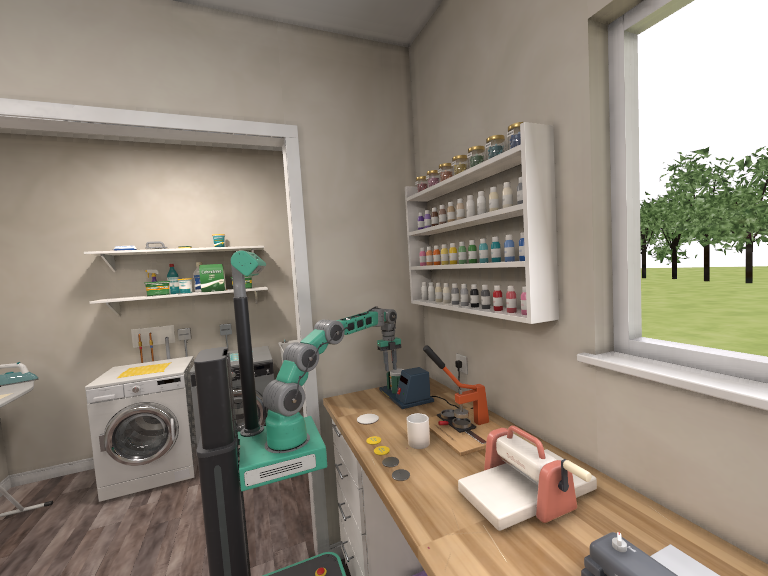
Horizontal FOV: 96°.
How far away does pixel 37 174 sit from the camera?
2.696 meters

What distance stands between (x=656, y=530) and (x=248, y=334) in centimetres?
133.8

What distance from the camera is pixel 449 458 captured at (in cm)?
114.3

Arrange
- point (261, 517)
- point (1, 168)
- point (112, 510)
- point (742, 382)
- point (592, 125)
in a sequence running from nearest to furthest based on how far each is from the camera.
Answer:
point (742, 382), point (592, 125), point (261, 517), point (112, 510), point (1, 168)

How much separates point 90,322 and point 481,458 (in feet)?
10.730

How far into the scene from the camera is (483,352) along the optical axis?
150.0 cm

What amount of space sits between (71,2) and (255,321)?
8.096ft

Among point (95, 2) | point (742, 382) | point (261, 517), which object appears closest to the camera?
point (742, 382)

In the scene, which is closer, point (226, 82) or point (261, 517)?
point (226, 82)

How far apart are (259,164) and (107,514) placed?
296.6 cm

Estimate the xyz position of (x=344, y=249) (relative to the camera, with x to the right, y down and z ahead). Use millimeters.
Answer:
(-206, -201, 1793)

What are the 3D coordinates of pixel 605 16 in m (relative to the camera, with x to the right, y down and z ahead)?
(0.611, -0.749, 0.946)

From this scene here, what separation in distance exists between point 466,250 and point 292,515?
199.0cm

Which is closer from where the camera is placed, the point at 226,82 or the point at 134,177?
the point at 226,82

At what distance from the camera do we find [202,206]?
3136 millimetres

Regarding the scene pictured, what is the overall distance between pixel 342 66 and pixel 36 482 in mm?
3843

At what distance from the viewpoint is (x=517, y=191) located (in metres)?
1.128

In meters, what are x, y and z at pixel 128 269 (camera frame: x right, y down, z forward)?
(-2.191, -0.159, 2.942)

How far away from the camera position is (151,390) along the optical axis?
251.3cm

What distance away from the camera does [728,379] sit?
0.768 m

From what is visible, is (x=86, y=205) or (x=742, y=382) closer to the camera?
(x=742, y=382)

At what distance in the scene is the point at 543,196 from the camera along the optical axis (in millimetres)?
1075

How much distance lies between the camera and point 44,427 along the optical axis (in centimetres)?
276.9
